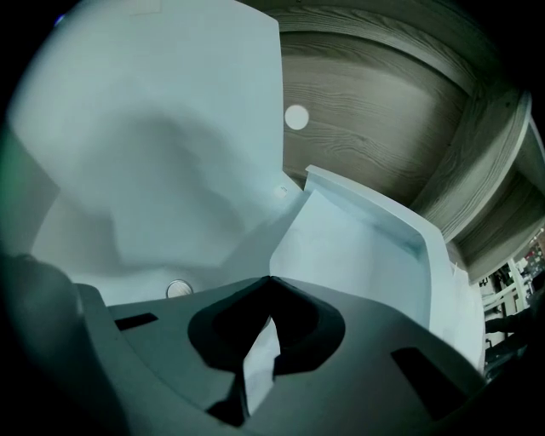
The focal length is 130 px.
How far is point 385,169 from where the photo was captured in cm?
19.6

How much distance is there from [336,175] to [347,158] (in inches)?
3.62

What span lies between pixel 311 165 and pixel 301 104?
13.2cm

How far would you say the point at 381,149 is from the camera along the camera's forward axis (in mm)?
179

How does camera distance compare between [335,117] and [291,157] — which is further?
[291,157]

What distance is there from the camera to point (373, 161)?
20.1 centimetres

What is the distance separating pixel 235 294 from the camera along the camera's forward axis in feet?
0.250

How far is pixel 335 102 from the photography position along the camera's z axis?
0.168 metres

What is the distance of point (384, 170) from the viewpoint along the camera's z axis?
199mm

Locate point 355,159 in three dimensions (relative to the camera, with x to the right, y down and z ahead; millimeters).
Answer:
(165, -111, 217)

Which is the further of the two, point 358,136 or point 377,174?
point 377,174

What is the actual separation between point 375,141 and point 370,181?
0.083 m

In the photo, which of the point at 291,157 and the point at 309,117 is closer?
the point at 309,117

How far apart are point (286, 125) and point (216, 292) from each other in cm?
29.7

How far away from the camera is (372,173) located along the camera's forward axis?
0.216m

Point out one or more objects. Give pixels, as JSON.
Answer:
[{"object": "round snap button", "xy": [178, 289]}]

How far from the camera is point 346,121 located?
0.596 ft

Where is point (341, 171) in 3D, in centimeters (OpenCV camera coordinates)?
(14.6, -9.4, 24.7)
